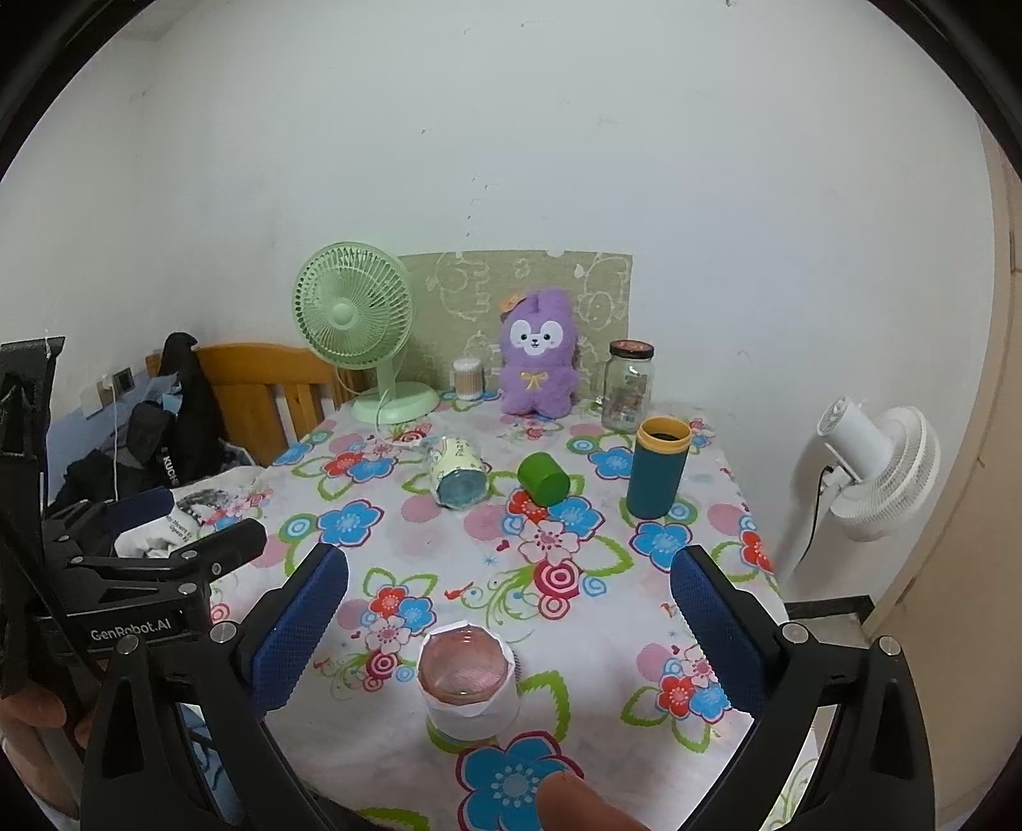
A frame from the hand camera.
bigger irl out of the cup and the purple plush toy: the purple plush toy
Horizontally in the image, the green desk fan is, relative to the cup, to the left.
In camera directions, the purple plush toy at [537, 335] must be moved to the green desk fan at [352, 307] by 28.6 cm left, 2.7 cm up and 10.7 cm back.
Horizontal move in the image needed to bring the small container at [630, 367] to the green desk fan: left.
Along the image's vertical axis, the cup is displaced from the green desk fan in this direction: down.
